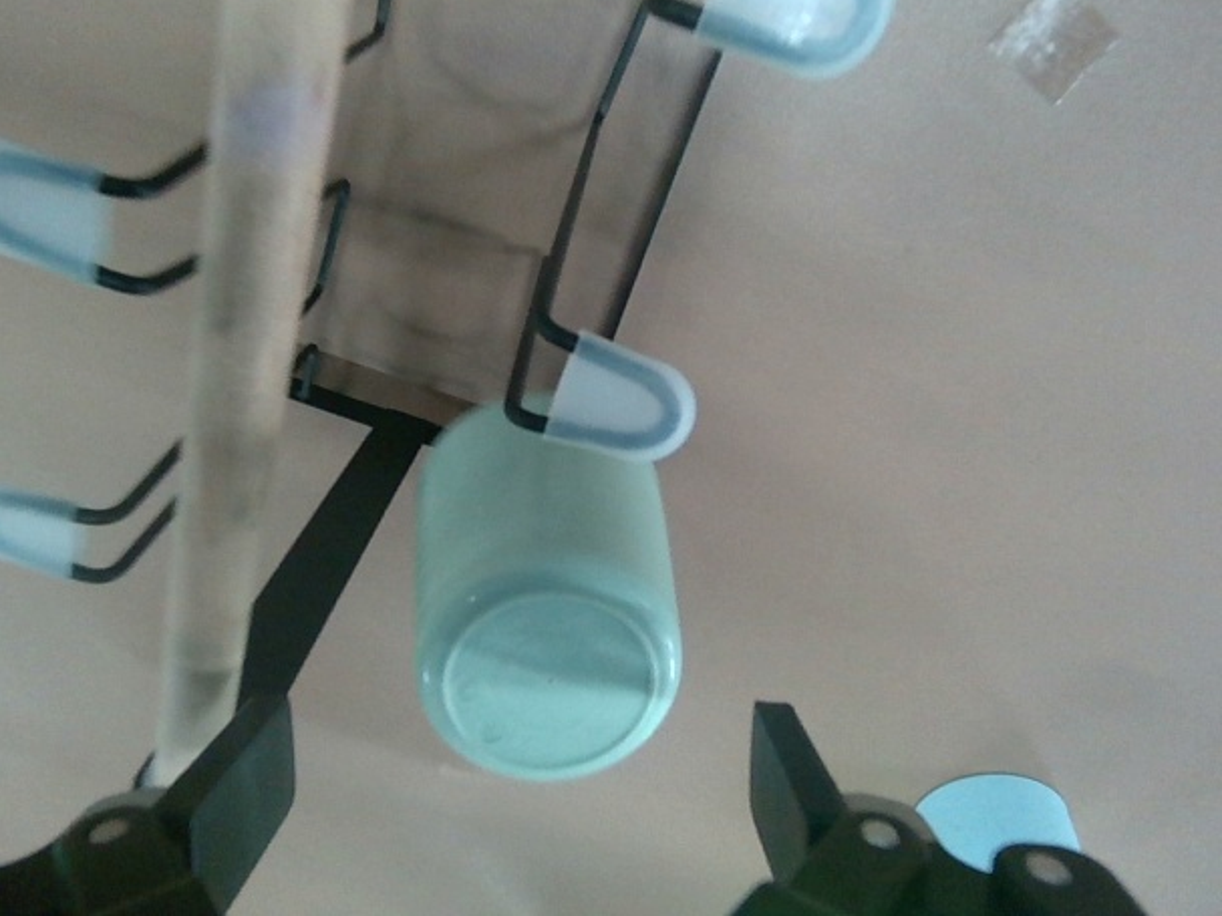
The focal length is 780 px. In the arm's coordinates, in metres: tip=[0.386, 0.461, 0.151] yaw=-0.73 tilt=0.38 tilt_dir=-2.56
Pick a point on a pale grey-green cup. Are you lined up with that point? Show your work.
Pale grey-green cup: pixel (548, 617)
Going straight down, the gripper lands at: (536, 692)
Error right in the image ≈ 0.003 m
Error up in the image ≈ 0.019 m
Image right, in the arm's axes = (cos(yaw), sin(yaw)) = (cos(-0.73), sin(-0.73)) = (0.745, -0.667)
Image up, in the arm's axes = (-sin(yaw), cos(yaw)) = (0.667, 0.745)
Move = error right × image right + error up × image up = 0.003 × (0.745, -0.667) + 0.019 × (0.667, 0.745) = (0.015, 0.012) m
Goal = tip + move = (0.386, 0.461) + (0.015, 0.012) = (0.401, 0.473) m
Length of the move = √(0.015² + 0.012²) = 0.019 m
Lined up (within 0.02 m)? 0.019 < 0.02, so yes
